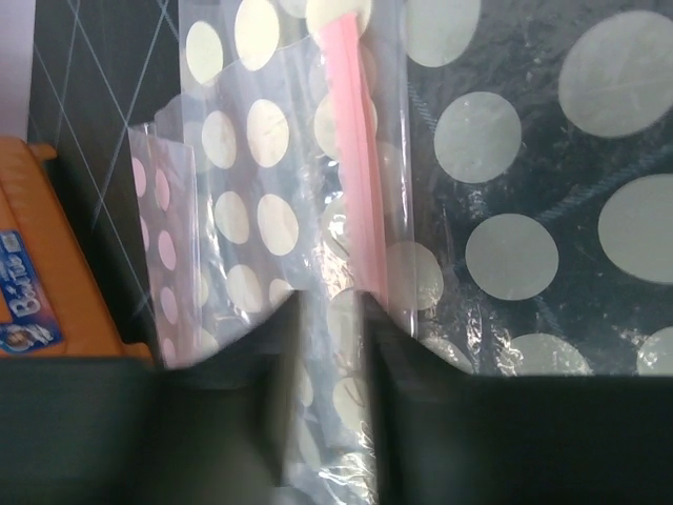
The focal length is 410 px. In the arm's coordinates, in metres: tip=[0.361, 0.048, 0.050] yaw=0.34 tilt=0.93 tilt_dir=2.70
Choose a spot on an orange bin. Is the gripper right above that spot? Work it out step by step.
Orange bin: at (55, 315)
Going straight down, the gripper lands at: (376, 283)
Offset right in the image ≈ -0.304 m
Offset up in the image ≈ -0.092 m
Image right, in the arm's axes = (cos(yaw), sin(yaw)) = (cos(0.34), sin(0.34)) = (0.943, 0.333)
Image up, in the arm's axes = (-sin(yaw), cos(yaw)) = (-0.333, 0.943)
Move = offset right × image right + offset up × image up = -0.304 × (0.943, 0.333) + (-0.092) × (-0.333, 0.943) = (-0.256, -0.188) m
Target = tip + move = (0.361, 0.048) + (-0.256, -0.188) = (0.105, -0.140) m
Distance to move = √((-0.256)² + (-0.188)²) = 0.318 m
Lined up (within 0.02 m)? 0.318 ≥ 0.02, so no
